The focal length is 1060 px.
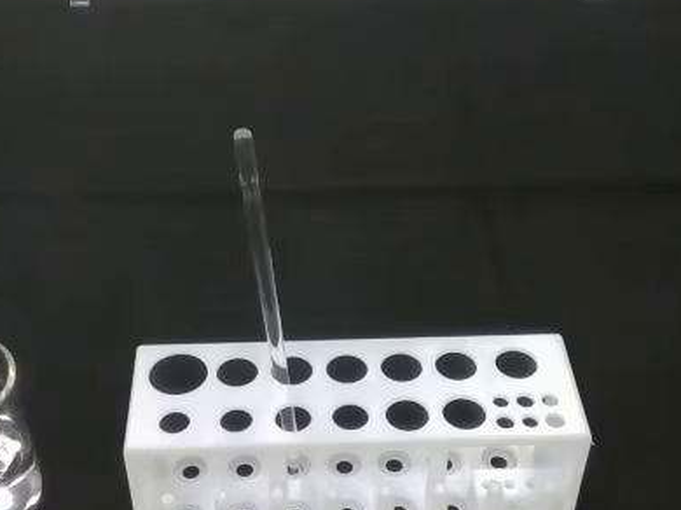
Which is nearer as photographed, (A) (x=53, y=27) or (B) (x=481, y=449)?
(B) (x=481, y=449)

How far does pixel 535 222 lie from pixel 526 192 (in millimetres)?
34

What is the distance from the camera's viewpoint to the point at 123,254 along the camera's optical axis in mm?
752

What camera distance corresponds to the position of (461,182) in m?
0.821

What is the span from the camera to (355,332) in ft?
2.288

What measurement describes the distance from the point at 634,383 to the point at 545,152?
245 mm

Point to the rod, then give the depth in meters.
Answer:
(262, 269), 0.494 meters

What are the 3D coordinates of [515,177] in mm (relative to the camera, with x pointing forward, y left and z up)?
(826, -135, 60)

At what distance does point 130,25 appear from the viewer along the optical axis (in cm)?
99.5

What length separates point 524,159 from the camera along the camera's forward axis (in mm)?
844

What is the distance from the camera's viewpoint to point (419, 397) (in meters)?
0.539

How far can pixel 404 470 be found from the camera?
21.11 inches

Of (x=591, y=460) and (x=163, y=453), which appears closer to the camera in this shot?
(x=163, y=453)

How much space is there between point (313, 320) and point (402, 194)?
152mm

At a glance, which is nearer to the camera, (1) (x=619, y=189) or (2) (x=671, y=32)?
(1) (x=619, y=189)

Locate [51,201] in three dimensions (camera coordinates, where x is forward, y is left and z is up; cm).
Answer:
(79.4, 21.6, 4.0)

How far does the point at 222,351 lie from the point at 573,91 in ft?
1.583

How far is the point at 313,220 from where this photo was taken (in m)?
0.782
